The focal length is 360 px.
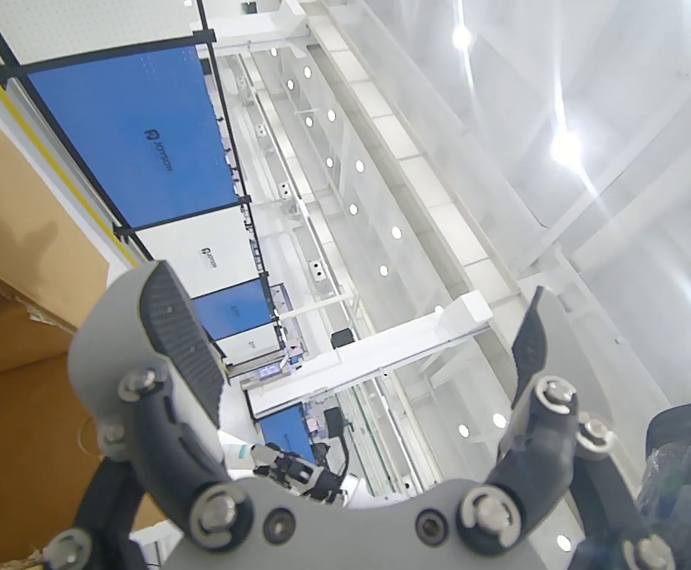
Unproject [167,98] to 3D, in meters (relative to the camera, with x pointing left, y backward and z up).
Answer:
(1.143, -2.258, 1.197)

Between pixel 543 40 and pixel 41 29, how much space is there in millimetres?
4770

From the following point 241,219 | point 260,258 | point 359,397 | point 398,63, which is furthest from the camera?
point 359,397

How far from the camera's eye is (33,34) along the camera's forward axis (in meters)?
1.731

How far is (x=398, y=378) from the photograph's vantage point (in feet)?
24.795

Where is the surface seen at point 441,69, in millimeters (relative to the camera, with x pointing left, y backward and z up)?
(-1486, -5427, 3372)

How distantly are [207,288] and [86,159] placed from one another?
196.2 centimetres

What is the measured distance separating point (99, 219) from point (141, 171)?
0.530 metres

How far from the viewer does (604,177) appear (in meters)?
3.940

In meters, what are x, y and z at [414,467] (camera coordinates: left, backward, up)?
(-1.259, -6.688, -3.375)

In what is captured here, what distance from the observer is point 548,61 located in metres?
4.019

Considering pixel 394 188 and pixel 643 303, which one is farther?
pixel 394 188

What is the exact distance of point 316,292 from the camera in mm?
7466

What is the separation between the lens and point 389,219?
6.913m

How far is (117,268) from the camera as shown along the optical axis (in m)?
2.901

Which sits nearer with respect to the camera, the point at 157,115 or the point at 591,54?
the point at 157,115

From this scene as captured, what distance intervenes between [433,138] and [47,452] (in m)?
6.382

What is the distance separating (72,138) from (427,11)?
5.312 meters

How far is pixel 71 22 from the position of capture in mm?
1749

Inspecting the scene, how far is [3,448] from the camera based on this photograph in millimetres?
406

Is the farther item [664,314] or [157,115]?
[664,314]

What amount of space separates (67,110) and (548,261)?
540.1 centimetres

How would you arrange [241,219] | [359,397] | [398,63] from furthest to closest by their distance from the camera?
[359,397]
[398,63]
[241,219]
